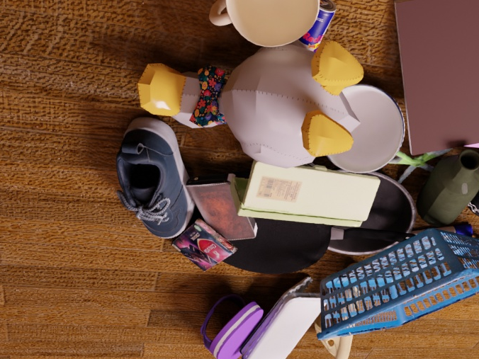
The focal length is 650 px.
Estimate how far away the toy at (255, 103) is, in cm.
76.7
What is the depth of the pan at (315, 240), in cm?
101.1
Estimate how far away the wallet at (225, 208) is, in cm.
94.6
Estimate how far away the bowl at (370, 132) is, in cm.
88.1
